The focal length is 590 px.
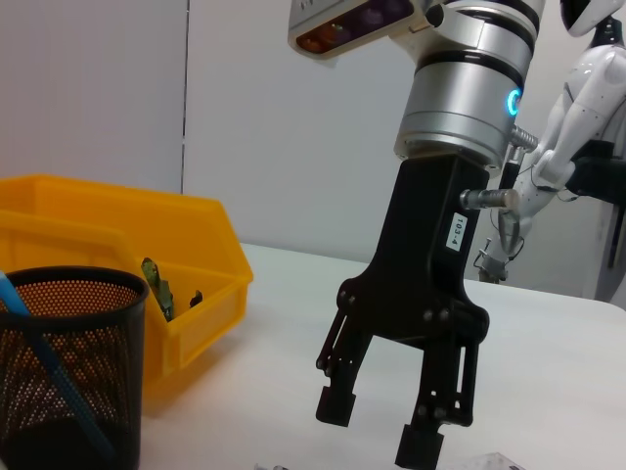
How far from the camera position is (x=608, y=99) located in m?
1.826

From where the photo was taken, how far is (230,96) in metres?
0.833

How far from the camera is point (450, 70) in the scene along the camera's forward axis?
32.7 centimetres

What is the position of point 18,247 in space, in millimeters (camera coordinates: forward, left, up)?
(403, 193, -7)

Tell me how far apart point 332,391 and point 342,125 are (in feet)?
1.730

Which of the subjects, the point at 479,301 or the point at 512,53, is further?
the point at 479,301

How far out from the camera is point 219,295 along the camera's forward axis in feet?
1.483

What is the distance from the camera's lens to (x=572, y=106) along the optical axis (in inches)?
74.52

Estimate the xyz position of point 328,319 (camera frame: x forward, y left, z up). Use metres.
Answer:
(0.596, -0.022, -0.083)

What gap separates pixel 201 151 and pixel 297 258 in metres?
0.216

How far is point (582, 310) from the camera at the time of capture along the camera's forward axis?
0.696 meters

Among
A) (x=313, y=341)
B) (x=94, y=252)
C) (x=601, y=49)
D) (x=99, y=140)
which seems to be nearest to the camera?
(x=94, y=252)

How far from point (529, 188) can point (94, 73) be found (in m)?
1.568

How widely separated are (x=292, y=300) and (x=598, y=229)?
5.763 ft

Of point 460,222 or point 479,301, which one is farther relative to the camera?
point 479,301

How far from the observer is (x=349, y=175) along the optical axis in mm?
820

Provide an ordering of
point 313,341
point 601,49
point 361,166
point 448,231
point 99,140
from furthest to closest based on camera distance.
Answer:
point 601,49 > point 361,166 > point 99,140 > point 313,341 > point 448,231

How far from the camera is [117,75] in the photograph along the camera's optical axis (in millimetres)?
702

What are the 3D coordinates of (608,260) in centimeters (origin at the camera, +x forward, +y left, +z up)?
(199.8, -100.3, -7.8)

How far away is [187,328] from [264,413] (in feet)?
0.265

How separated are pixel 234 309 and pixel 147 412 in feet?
0.364

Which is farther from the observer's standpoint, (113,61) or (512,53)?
(113,61)

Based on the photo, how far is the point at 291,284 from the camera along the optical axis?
701 mm
